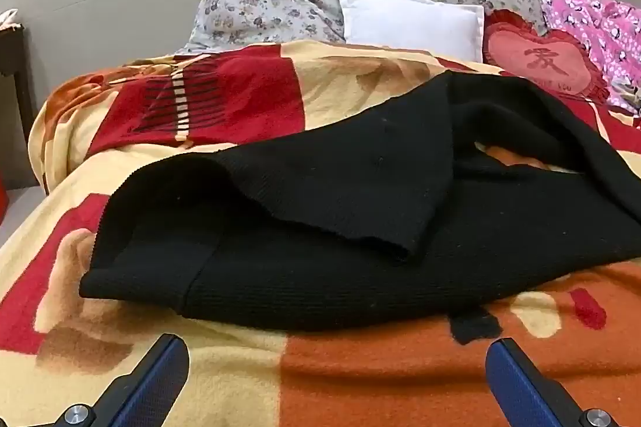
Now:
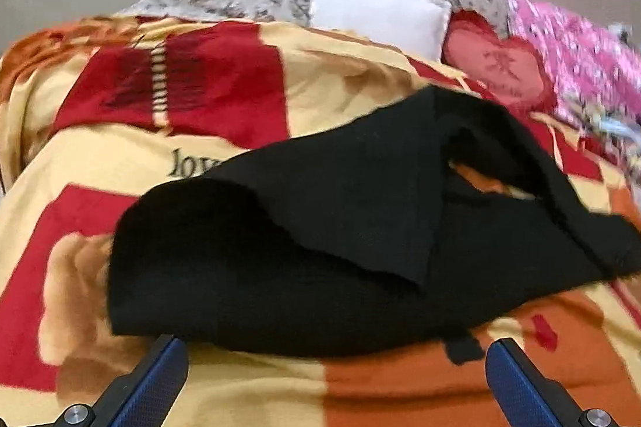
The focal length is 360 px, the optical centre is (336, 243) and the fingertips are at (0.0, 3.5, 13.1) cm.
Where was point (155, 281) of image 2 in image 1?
[137, 257]
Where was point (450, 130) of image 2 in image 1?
[468, 111]
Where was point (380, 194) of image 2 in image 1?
[378, 170]
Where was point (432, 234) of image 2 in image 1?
[433, 206]
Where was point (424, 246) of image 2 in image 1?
[421, 212]
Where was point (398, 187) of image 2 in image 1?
[400, 162]
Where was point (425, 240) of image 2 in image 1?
[423, 207]
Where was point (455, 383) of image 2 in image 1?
[458, 365]
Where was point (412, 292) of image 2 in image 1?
[414, 264]
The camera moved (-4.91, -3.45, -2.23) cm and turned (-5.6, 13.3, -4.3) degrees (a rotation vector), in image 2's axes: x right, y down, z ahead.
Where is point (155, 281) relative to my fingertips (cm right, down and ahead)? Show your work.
Same point in image 1: (137, 257)
Lens distortion: too large to triangulate
Depth by eye ≈ 15.0 cm
Right of the camera ≈ -8.4 cm
Down from the camera ≈ 1.7 cm
From the fingertips = (right, down, depth) − fingertips = (-8.4, 1.7, 15.0) − (0.0, 3.5, 13.1) = (-8.4, -1.8, 1.9) cm
Between the fingers? no
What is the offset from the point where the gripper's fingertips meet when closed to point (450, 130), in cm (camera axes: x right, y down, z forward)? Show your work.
Same point in image 1: (468, 111)
Lens distortion: too large to triangulate
Depth by eye ≈ 31.6 cm
Right of the camera ≈ 10.7 cm
Down from the camera ≈ -10.7 cm
From the fingertips = (right, down, depth) − fingertips = (10.7, -10.7, 31.6) − (0.0, 3.5, 13.1) = (10.7, -14.2, 18.5) cm
Between the fingers? no
